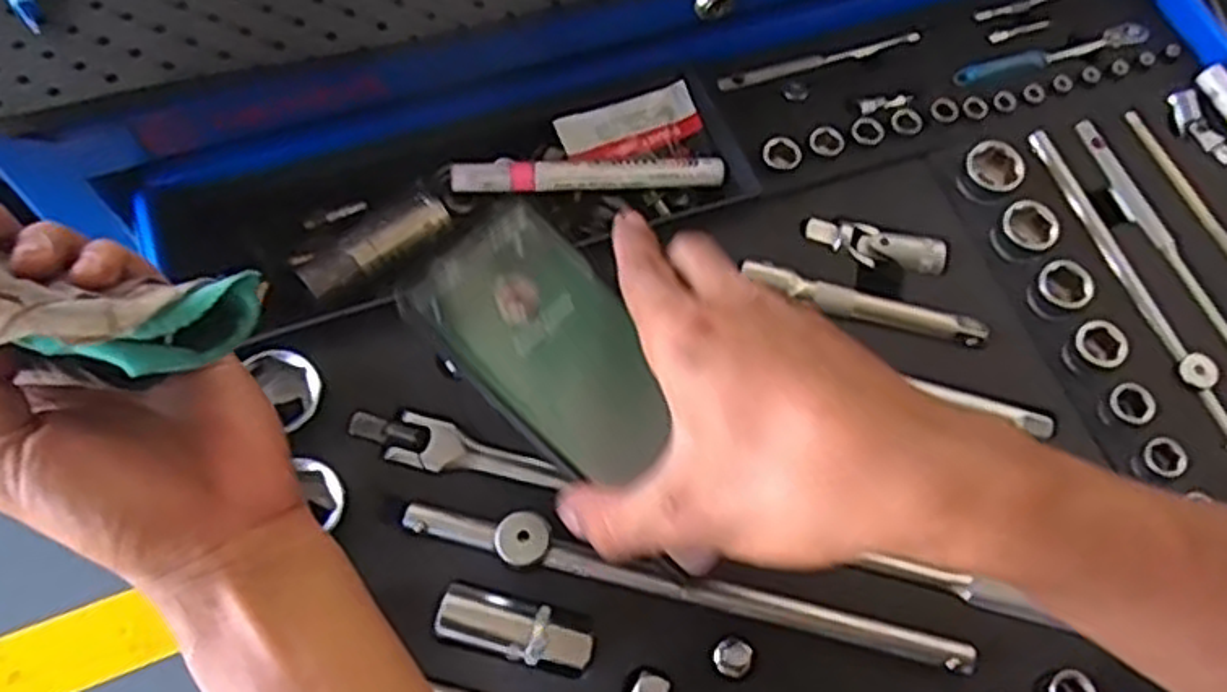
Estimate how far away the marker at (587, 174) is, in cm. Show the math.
Edges: (449, 176), (725, 174)
True size across the view ≈ 14.1 cm
Size in the image = √((725 - 449)² + (176 - 174)²) = 276 px
Focal length ≈ 920 px
Depth = focal length × true size / size in the image = 920 × 14.1 / 276 = 47.0 cm
